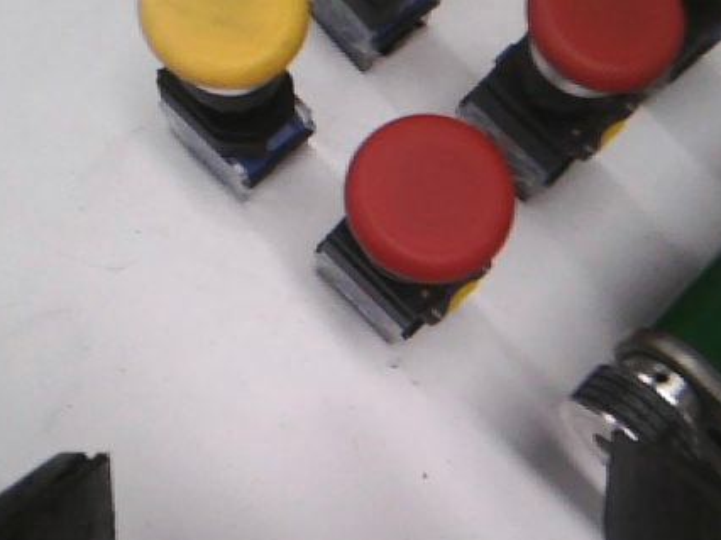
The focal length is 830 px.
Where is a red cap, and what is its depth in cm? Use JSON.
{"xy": [429, 192], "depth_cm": 18.1}
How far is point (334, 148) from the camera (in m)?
0.26
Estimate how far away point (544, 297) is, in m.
0.26
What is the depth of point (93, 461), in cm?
10.8
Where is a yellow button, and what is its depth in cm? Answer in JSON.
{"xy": [225, 5], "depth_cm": 18.6}
